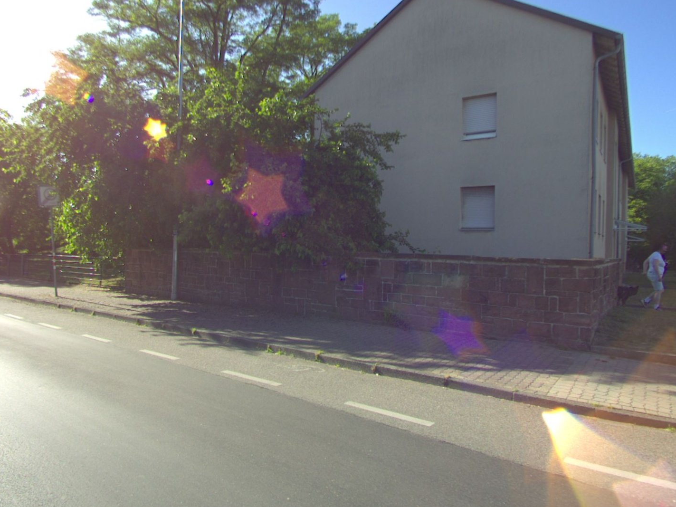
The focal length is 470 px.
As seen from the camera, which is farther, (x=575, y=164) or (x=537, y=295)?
(x=575, y=164)

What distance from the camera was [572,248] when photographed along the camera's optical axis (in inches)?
542

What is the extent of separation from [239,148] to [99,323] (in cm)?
555

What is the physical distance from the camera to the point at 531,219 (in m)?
14.3

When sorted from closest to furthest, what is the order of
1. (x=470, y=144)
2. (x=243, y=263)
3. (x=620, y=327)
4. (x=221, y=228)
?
(x=620, y=327) → (x=221, y=228) → (x=243, y=263) → (x=470, y=144)

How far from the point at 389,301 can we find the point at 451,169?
300 inches

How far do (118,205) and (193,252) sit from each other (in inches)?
96.8

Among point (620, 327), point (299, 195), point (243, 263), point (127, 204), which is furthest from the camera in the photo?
point (127, 204)

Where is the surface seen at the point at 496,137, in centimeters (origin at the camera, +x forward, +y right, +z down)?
(1475, 477, -342)

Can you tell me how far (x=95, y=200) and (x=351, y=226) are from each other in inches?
264

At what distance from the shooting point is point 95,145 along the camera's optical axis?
12.9 metres

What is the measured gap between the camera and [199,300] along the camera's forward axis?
1263 cm

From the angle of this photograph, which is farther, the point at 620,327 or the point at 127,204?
the point at 127,204

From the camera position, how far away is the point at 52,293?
15.2m

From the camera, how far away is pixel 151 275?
14.0m

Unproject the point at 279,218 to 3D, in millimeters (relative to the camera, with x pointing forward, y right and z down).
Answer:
(9994, -1249, -714)

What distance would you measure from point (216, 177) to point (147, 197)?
246 cm

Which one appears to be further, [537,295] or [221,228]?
[221,228]

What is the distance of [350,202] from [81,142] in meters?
9.08

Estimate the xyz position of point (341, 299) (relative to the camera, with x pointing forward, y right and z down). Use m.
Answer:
(9.89, 0.07, 0.93)

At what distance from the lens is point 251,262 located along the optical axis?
11456mm

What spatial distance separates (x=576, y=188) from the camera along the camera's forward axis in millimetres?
13700

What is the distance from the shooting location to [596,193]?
45.0ft
